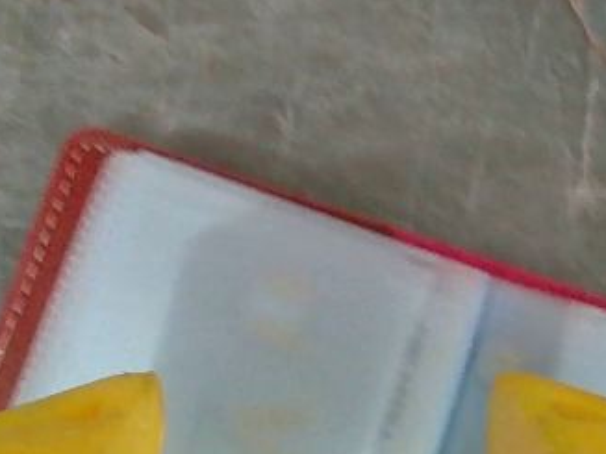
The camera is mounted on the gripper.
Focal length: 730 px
Input: Find the depth of the point at column 328, row 440.
Output: around 11 centimeters
Input: Give the depth of the point at column 62, row 301 relative to the camera.
Output: around 12 centimeters
Input: For the point at column 19, row 204 and the point at column 553, row 406, which is farther from the camera?
Output: the point at column 19, row 204
Input: depth from camera for the point at column 443, row 132
Output: around 12 centimeters
Input: camera to the point at column 477, row 262 distance pls
Output: around 12 centimeters
Input: Determine whether the point at column 247, row 69 is positioned at a distance of less than 9 centimeters from the camera. (Y/N)
Output: N
Input: Roughly how far is the point at column 553, row 406 from the point at column 443, row 132 in the actual scene?
Output: around 5 centimeters
